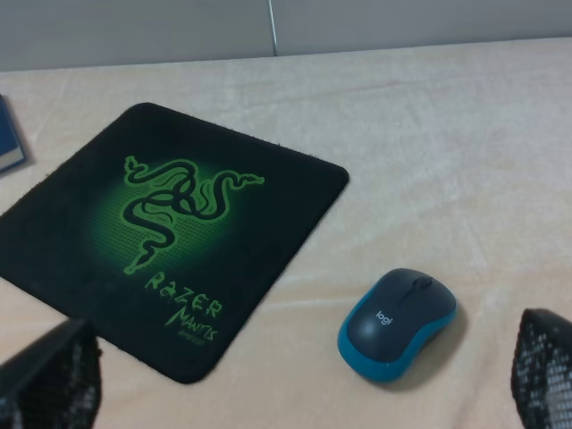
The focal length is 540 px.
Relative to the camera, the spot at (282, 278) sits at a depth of 44.9 cm.
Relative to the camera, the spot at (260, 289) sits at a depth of 44.3 cm.
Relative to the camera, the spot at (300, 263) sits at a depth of 45.8 cm.
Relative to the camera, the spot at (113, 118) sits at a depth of 62.9 cm.
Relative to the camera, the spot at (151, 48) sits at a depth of 68.5 cm.
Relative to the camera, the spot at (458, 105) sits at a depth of 57.8 cm.
